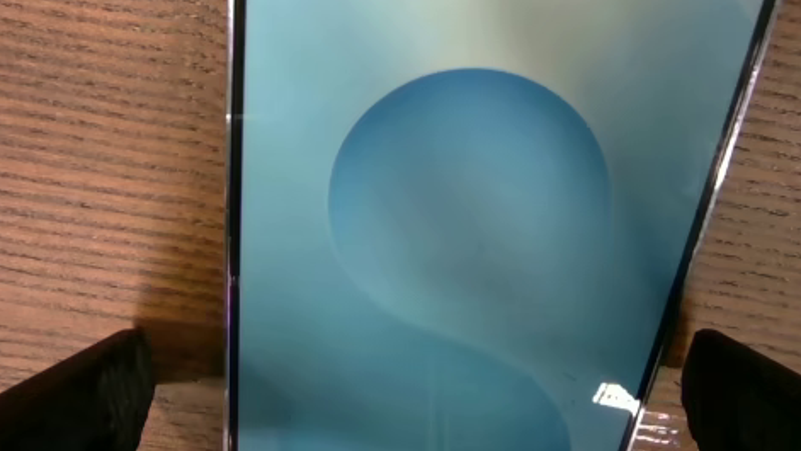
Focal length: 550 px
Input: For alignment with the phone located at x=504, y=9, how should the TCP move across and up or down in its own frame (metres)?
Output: 0.012 right, 0.058 up
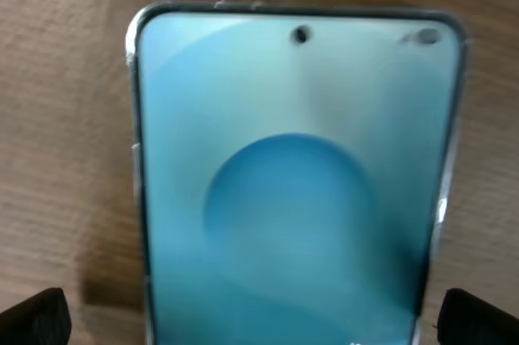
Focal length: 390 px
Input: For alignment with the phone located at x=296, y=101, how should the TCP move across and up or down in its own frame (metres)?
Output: 0.009 right, 0.050 up
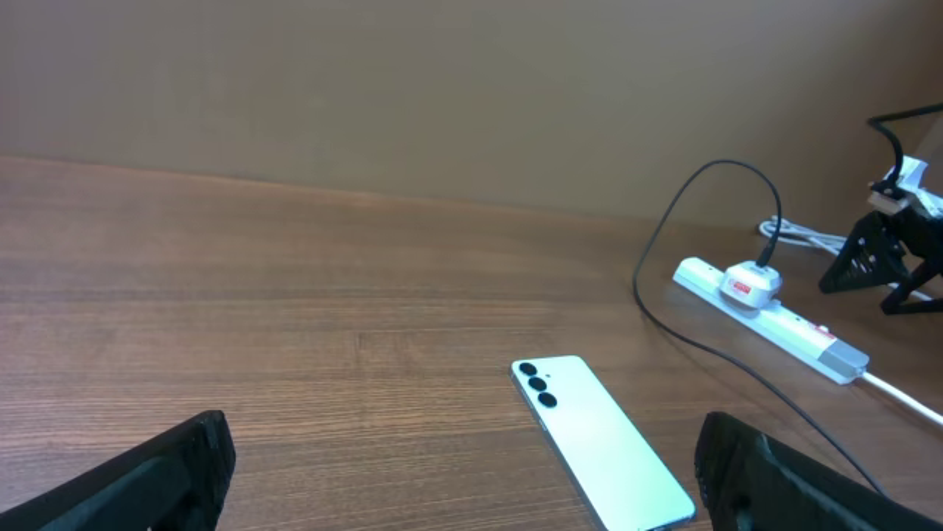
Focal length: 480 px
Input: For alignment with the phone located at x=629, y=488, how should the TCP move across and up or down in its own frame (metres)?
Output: 0.100 right, 0.185 down
